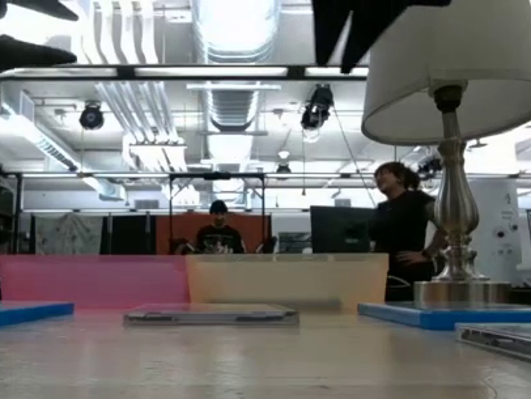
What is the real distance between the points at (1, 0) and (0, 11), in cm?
0.9
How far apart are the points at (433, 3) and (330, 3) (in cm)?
11.8
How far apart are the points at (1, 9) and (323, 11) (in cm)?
29.3
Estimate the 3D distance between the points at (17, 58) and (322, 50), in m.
0.251
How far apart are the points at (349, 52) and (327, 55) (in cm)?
3.4
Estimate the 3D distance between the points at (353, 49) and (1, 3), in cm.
32.5
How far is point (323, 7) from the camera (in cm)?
35.9
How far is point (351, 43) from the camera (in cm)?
38.9
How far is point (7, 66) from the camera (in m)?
0.335
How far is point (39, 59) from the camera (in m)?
0.340
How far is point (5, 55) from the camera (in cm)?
33.0
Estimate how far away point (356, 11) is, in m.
0.387
